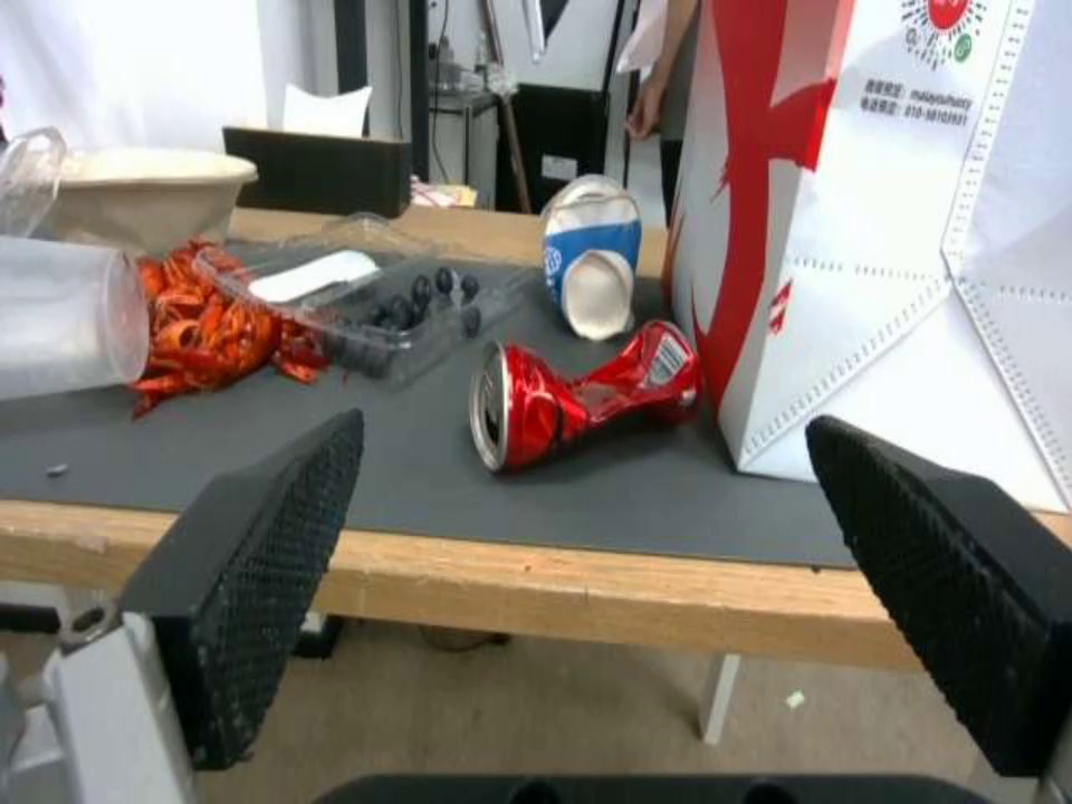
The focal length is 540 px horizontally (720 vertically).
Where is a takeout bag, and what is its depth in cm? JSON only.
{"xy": [883, 225], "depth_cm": 26.1}
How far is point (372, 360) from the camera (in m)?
0.38
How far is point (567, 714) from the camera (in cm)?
109.7
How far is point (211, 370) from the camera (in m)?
0.35
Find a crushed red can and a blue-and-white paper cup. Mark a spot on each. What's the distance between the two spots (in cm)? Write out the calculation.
Crushed red can: at (582, 392), depth ≈ 32.2 cm
Blue-and-white paper cup: at (592, 268), depth ≈ 45.3 cm
Offset in the image plane ≈ 8.2 cm
Depth offset = 45.3 − 32.2 = 13.1 cm
Distance = √(offset in the image plane² + depth offset²) = √(8.2² + 13.1²) = 15.5 cm
